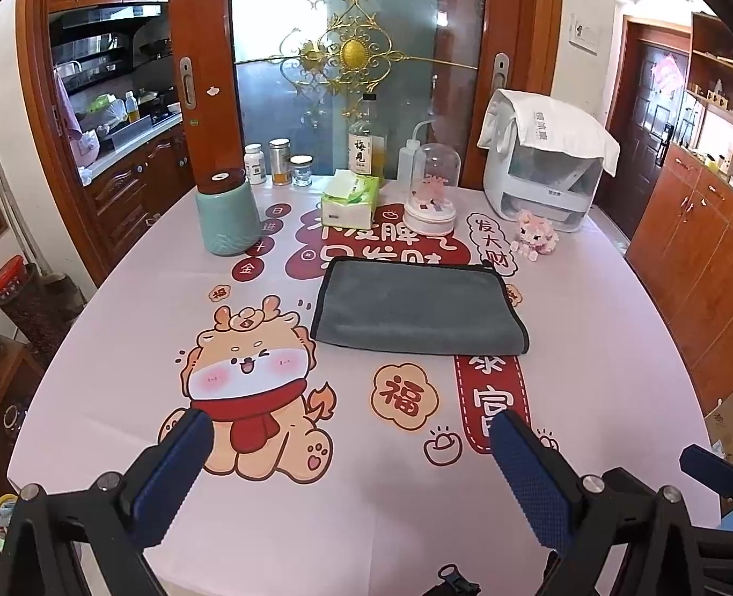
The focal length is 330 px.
[request] Could you tell me how far apart pixel (x=221, y=499) and pixel (x=543, y=522) really are?
[reply] About 321 millimetres
[request] Give me the difference in range between pixel (x=221, y=499) and pixel (x=543, y=522), the first being farther.
[reply] About 205 millimetres
[request] Depth comparison between pixel (x=225, y=109) and pixel (x=344, y=351): which is farther?
[reply] Pixel (x=225, y=109)
[request] please estimate depth for pixel (x=432, y=402)
[reply] About 371 millimetres
[request] Pixel (x=498, y=519) vs pixel (x=467, y=197): is the first one farther from the camera? (yes/no)
[reply] No
